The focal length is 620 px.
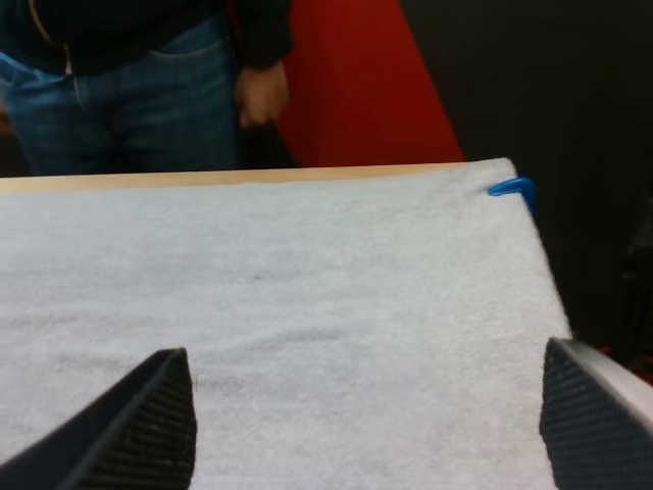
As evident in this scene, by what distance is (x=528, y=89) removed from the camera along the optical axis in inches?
42.64

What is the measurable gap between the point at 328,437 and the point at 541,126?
830mm

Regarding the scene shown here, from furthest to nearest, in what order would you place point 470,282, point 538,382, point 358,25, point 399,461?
point 358,25 → point 470,282 → point 538,382 → point 399,461

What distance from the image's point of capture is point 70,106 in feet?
2.855

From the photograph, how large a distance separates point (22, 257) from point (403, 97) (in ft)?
2.232

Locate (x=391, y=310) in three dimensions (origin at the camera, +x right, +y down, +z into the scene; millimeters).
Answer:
(55, 54, 595)

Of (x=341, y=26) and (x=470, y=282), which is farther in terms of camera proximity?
(x=341, y=26)

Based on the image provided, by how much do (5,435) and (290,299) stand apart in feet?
0.880

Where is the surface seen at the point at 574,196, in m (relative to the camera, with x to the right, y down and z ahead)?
(0.464, -0.112, 1.204)

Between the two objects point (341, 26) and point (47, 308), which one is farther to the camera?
point (341, 26)

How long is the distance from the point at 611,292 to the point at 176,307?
1040 millimetres

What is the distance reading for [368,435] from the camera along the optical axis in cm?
48.3

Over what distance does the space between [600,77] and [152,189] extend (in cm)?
76.3

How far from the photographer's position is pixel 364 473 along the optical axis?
45.7cm

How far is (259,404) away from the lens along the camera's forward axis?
514mm

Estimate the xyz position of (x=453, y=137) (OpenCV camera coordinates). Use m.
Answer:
(0.220, -0.216, 1.147)

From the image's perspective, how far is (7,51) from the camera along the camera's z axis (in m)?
0.832

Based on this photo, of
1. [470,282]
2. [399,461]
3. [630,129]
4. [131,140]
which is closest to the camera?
[399,461]

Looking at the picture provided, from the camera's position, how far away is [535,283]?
2.006ft

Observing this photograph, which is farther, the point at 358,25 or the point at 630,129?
the point at 630,129

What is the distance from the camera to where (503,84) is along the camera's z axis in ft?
3.545

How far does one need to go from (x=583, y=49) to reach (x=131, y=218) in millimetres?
774

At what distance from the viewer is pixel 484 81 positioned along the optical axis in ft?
3.539
